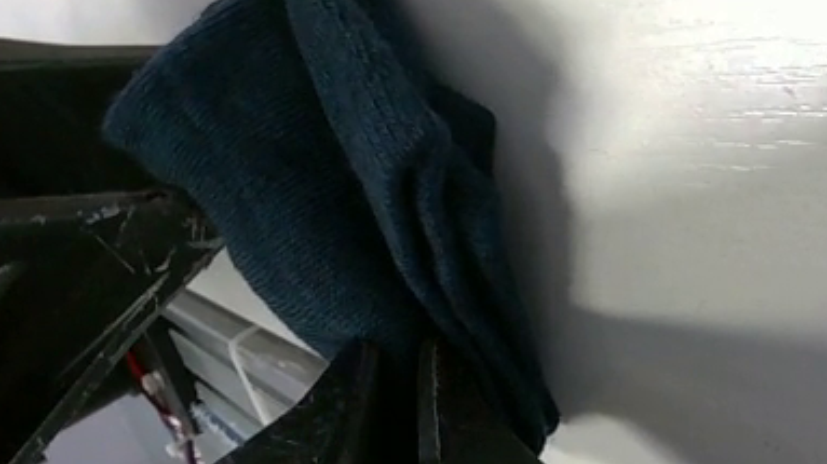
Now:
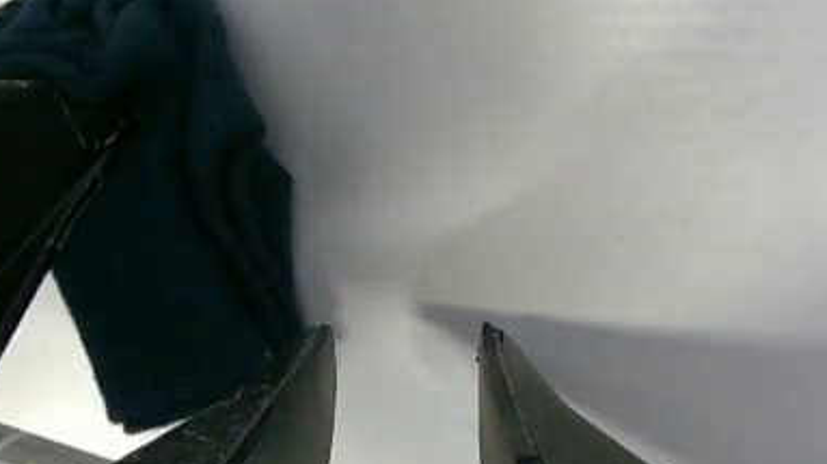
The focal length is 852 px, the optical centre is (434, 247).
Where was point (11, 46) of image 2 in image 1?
moved
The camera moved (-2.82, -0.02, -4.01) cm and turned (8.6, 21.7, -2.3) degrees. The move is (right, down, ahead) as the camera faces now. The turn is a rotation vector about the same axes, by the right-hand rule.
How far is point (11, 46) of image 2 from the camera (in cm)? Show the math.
Match in image 1: it moved, so can't triangulate
Estimated depth: about 15.6 cm
